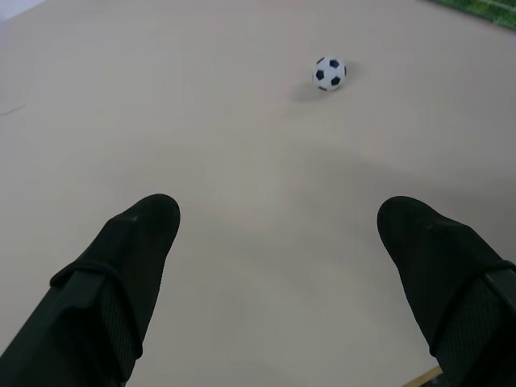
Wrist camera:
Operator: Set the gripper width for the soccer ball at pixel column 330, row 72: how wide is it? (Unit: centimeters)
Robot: 2.5
